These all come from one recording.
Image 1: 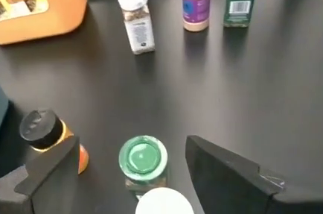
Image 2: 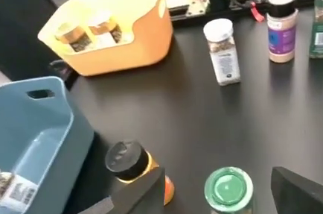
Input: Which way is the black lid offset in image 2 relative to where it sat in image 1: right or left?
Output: Right
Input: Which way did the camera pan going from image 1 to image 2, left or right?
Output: Left
